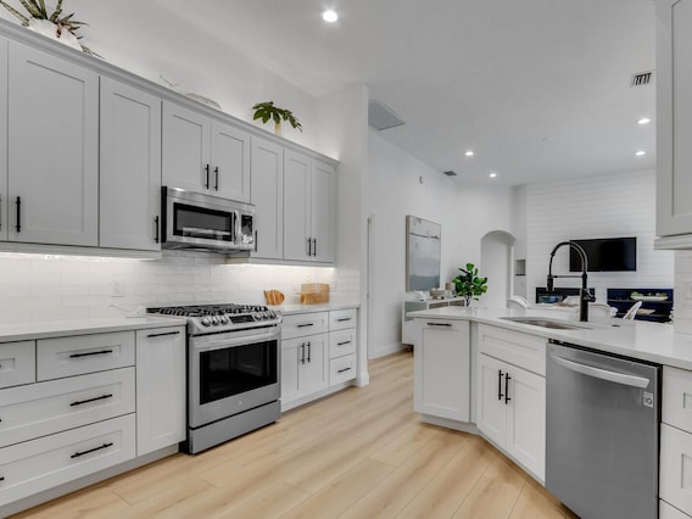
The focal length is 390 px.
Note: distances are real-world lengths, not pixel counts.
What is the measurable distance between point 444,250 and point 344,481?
6193 millimetres

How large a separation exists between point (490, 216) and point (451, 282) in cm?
189

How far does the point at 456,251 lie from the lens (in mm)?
8534

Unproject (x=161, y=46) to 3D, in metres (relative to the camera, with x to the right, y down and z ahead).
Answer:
(-1.49, -1.73, 3.21)

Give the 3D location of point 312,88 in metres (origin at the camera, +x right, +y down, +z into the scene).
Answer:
(-0.38, -1.98, 4.50)

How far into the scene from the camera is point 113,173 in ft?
8.42

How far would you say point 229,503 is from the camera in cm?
206

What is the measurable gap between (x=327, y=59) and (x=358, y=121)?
0.73 metres

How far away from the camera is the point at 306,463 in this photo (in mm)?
2492

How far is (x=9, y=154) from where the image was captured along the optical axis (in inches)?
84.1

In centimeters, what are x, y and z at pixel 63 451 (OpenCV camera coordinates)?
(-147, 101, 209)

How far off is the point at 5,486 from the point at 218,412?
1123 mm

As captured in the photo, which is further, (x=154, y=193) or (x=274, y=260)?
(x=274, y=260)

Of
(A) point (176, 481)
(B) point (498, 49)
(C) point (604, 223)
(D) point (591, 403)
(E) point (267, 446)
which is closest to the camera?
(D) point (591, 403)

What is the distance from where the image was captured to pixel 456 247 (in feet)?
28.1

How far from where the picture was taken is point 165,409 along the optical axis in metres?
2.53

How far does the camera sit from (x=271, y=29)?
3.40m

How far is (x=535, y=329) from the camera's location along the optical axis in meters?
2.10

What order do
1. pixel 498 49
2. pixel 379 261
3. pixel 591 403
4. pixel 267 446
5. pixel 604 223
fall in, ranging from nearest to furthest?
1. pixel 591 403
2. pixel 267 446
3. pixel 498 49
4. pixel 379 261
5. pixel 604 223

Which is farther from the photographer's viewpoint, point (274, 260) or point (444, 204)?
point (444, 204)

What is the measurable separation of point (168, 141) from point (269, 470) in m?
2.36

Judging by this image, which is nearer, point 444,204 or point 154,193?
point 154,193

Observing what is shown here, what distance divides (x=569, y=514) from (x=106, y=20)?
13.9 ft
